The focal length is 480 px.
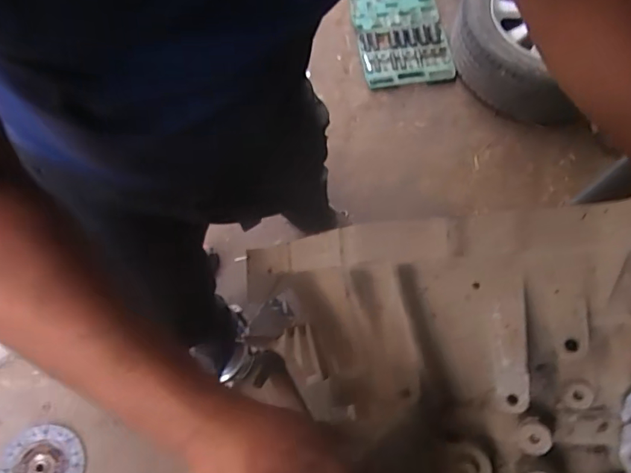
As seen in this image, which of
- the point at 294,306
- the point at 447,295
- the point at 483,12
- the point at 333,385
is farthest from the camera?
the point at 483,12

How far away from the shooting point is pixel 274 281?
0.420 meters

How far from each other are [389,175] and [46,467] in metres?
1.284

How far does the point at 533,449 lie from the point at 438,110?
146.5 cm

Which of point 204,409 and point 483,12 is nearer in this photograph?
point 204,409

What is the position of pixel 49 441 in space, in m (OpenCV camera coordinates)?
(-0.686, 0.533, 1.209)

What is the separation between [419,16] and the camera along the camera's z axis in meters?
1.740

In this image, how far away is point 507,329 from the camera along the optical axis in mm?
285

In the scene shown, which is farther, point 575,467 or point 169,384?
point 575,467

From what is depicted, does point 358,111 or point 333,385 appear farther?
point 358,111

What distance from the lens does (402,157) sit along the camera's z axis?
5.274 ft

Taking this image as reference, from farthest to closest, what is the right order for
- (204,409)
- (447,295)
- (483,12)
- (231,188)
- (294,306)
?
(483,12) → (294,306) → (231,188) → (447,295) → (204,409)

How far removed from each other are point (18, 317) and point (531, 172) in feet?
5.165

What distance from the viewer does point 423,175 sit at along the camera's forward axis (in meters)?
1.581

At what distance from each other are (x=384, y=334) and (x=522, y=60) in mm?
1376

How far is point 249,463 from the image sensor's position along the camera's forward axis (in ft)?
0.749

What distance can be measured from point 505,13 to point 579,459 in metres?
1.511

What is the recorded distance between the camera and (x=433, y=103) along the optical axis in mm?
1632

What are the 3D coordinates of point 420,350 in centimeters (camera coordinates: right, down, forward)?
(6.9, 7.5, 30.7)

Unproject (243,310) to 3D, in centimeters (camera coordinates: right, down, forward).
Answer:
(-20.3, 21.2, 134.9)

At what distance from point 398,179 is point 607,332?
133.3 cm

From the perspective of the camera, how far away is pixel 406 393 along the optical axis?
12.41 inches

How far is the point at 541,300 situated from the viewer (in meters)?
0.290
